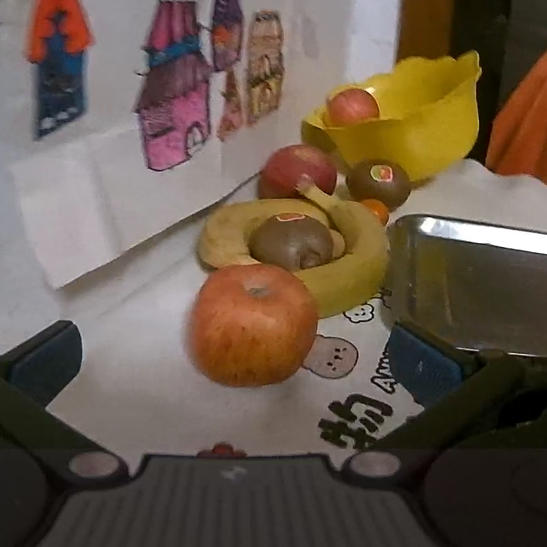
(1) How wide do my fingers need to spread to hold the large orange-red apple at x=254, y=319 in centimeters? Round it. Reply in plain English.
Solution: About 7cm, judging by the image.
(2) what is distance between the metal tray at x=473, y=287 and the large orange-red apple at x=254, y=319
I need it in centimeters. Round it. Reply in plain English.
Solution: ~22cm
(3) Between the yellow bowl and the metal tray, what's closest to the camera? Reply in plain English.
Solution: Pretty sure it's the metal tray.
